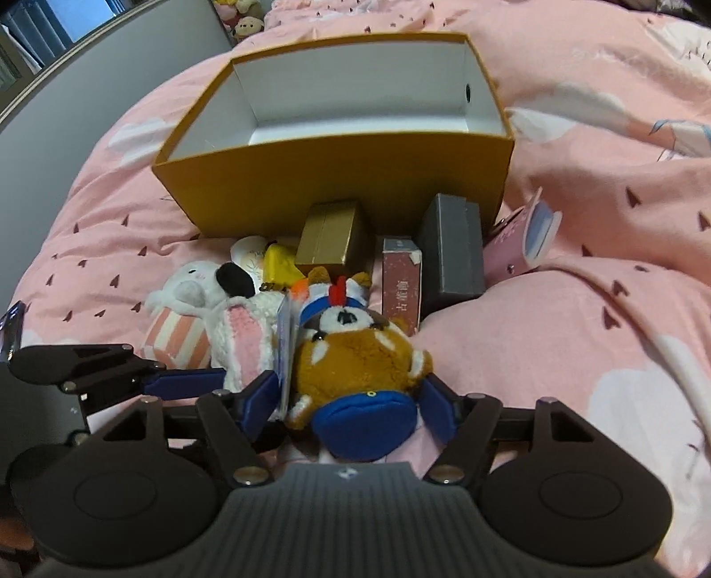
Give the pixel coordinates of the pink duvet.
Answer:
(578, 355)

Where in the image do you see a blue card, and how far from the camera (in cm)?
(285, 338), 13.8 cm

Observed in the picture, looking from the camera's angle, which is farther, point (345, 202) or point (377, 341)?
point (345, 202)

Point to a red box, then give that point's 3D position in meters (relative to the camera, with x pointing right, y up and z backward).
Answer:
(400, 280), at (0.031, 0.012, -0.205)

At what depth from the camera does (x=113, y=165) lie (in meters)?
0.326

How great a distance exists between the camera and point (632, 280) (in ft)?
0.432

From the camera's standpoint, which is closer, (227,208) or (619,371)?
(619,371)

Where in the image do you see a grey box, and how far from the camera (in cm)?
(453,249), 21.4 cm

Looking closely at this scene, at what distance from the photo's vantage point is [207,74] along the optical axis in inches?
14.92

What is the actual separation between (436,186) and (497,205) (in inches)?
2.12

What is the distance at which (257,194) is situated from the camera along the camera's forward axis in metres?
0.267

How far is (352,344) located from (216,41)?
2.172 meters

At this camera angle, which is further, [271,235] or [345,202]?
[271,235]

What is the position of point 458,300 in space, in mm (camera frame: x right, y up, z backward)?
(71, -1, -213)

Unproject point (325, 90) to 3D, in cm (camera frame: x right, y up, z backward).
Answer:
(-3.3, 26.9, -36.9)

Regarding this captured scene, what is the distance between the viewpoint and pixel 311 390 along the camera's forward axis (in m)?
0.132

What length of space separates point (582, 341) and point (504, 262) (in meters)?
0.087

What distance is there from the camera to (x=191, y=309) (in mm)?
226

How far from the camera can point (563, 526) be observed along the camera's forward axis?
0.038m

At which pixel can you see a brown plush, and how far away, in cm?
(356, 355), 14.1 cm

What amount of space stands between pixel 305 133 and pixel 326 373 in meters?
0.359

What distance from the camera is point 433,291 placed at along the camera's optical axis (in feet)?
0.710
